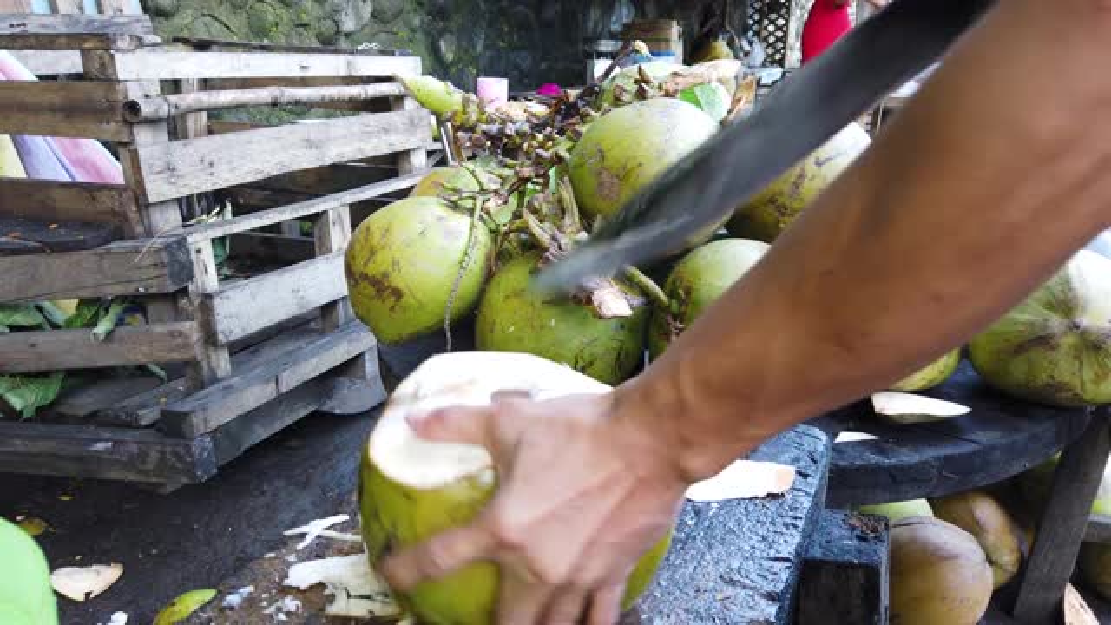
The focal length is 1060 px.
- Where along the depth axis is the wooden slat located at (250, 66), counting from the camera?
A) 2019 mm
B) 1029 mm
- A) 2019 mm
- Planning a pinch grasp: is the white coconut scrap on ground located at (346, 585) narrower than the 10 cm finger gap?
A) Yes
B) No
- A) Yes
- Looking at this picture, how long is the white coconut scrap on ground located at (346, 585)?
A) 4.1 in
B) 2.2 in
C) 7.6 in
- A) 4.1 in
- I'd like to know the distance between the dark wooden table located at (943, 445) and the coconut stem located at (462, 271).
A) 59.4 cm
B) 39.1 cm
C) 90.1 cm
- A) 59.4 cm
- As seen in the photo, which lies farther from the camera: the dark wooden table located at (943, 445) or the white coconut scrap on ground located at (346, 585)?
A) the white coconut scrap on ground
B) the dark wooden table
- B) the dark wooden table
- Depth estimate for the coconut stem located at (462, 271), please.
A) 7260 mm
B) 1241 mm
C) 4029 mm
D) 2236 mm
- B) 1241 mm
